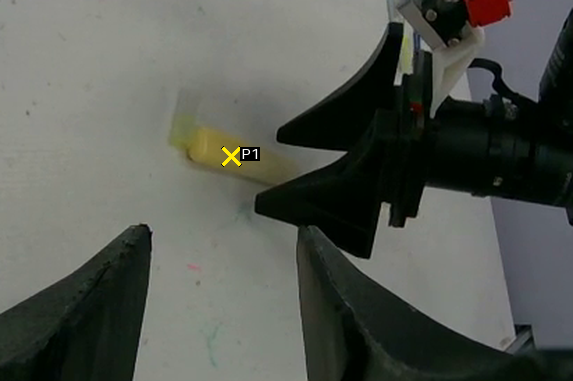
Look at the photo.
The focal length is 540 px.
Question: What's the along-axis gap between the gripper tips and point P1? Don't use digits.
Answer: six inches

